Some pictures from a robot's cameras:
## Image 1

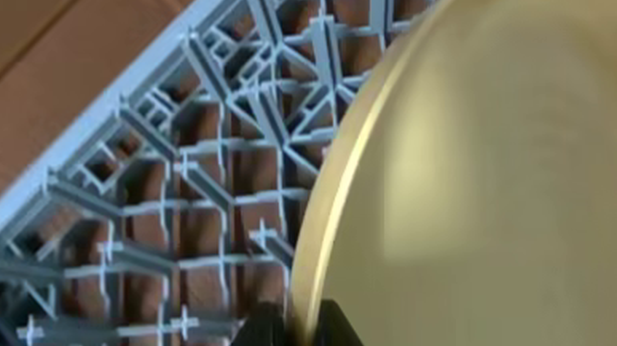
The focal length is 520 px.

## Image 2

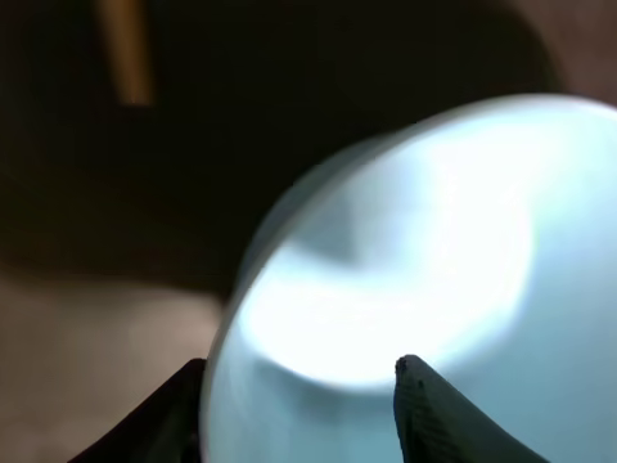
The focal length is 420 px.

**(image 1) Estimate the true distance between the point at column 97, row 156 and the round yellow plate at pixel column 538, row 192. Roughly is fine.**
29 centimeters

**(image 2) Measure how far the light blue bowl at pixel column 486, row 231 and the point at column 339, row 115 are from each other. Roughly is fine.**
6 centimeters

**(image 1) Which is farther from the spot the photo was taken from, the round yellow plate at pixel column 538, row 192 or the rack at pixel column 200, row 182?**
the rack

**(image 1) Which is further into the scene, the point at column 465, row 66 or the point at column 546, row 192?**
the point at column 546, row 192

